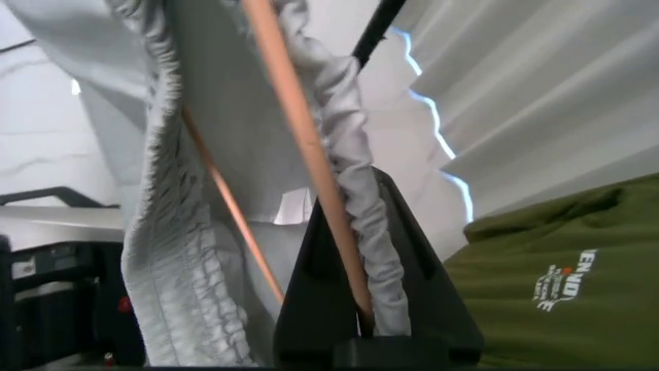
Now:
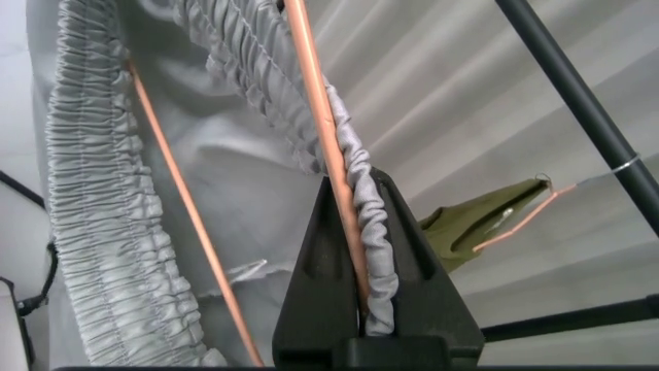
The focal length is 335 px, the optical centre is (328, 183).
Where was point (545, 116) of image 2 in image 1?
out of view
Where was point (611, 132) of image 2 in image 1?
out of view
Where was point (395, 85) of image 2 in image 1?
[563, 37]
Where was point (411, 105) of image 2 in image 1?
[583, 63]
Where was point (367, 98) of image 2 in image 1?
[518, 56]
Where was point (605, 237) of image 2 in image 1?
out of view
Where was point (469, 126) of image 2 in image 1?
out of view
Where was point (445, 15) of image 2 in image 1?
out of view
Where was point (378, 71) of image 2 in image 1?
[538, 22]
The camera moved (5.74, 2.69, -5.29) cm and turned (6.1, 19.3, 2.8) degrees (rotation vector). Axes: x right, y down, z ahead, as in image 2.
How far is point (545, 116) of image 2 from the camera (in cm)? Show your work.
Match in image 1: out of view, so can't triangulate
Estimated depth ≈ 90.9 cm
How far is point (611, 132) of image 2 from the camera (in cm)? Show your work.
Match in image 1: out of view, so can't triangulate
Estimated depth ≈ 40.6 cm
